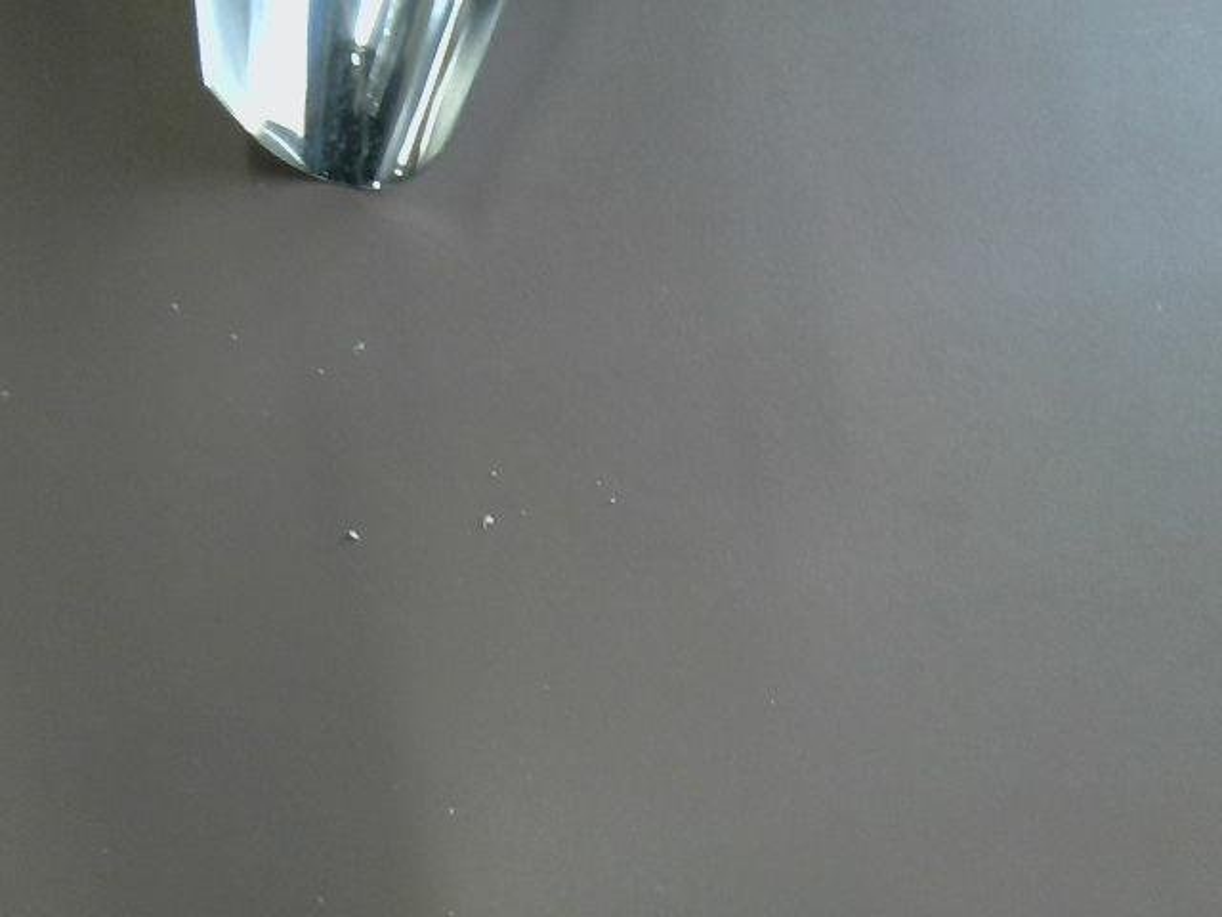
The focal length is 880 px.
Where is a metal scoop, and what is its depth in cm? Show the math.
Location: (354, 79)
Endpoints: (214, 95), (466, 95)
Size in the image = 466 - 214 = 252 px
Actual size ≈ 6.8 cm
Distance = focal length · actual size / size in the image = 880 · 6.8 / 252 = 23.7 cm
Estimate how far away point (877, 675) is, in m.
0.277
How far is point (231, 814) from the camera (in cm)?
26.3
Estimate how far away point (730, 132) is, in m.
0.272
